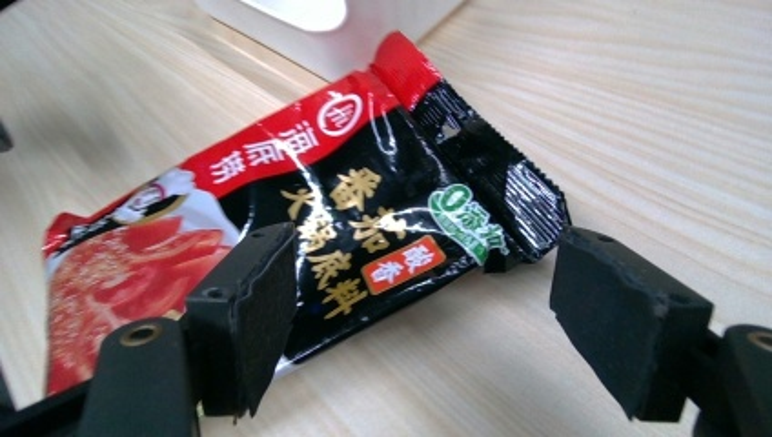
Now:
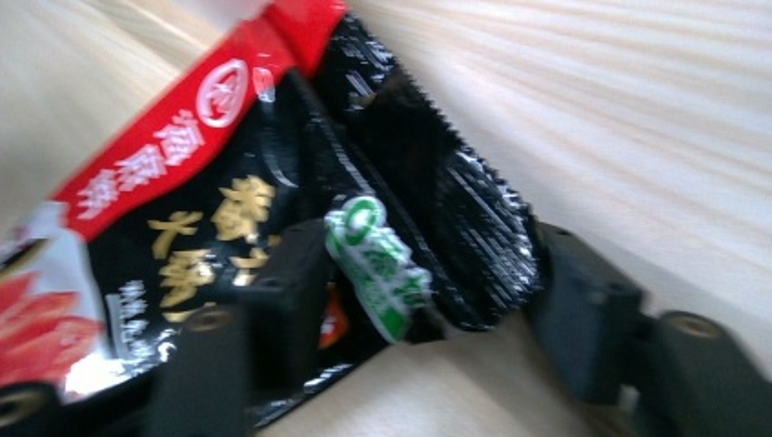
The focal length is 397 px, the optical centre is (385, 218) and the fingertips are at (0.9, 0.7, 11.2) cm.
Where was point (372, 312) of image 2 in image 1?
[465, 247]
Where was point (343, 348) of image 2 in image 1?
[442, 269]
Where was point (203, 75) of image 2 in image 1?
[321, 102]
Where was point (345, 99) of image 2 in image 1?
[438, 129]
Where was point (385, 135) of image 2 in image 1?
[469, 151]
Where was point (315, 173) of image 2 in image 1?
[417, 170]
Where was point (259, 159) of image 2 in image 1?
[369, 158]
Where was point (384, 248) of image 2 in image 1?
[474, 212]
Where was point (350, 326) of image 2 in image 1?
[446, 257]
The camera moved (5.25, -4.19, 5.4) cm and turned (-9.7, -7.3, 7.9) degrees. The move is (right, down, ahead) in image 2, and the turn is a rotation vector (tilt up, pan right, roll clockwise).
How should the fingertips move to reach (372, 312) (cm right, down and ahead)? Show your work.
Match in image 1: (465, 247)
Lens distortion: small
With the camera's turn undone = (465, 247) rotated by (9.7, 7.3, -7.9) degrees = (518, 164)
Shift in y = 164 − 312 = -148 px
Pixels from centre = 164 − 218 = -54 px
Depth = (focal length × move down − pixels from centre × move ahead) ÷ shift = (397 × (-4.19) − (-54) × 5.4) ÷ (-148) = (-1663.43 − (-291.6)) ÷ (-148) = -1371.83 ÷ (-148) = 9.3 cm
Right of the camera = (x − centre x) × depth ÷ focal length = (372 − 385) × 9.3 ÷ 397 = -0.3 cm
Down from the camera = (y − centre y) × depth ÷ focal length = (312 − 218) × 9.3 ÷ 397 = 2.2 cm
From the fingertips = (right, down, depth) − fingertips = (-0.3, 2.2, 9.3) − (0.9, 0.7, 11.2) = (-1.2, 1.5, -1.9) cm
If I closed now, would that point be between the fingertips? yes
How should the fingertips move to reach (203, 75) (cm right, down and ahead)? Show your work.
Match in image 1: (321, 102)
Lens distortion: small
With the camera's turn undone = (321, 102) rotated by (9.7, 7.3, -7.9) degrees = (349, 34)
Shift in x = 349 − 203 = 146 px
Pixels from centre = 349 − 385 = -36 px
Depth = (focal length × move right − pixels from centre × move ahead) ÷ shift = (397 × 5.25 − (-36) × 5.4) ÷ 146 = (2084.25 − (-194.4)) ÷ 146 = 2278.65 ÷ 146 = 15.6 cm
Right of the camera = (x − centre x) × depth ÷ focal length = (203 − 385) × 15.6 ÷ 397 = -7.2 cm
Down from the camera = (y − centre y) × depth ÷ focal length = (75 − 218) × 15.6 ÷ 397 = -5.6 cm
From the fingertips = (right, down, depth) − fingertips = (-7.2, -5.6, 15.6) − (0.9, 0.7, 11.2) = (-8.1, -6.3, 4.4) cm
If I closed now, would that point be between the fingertips? no
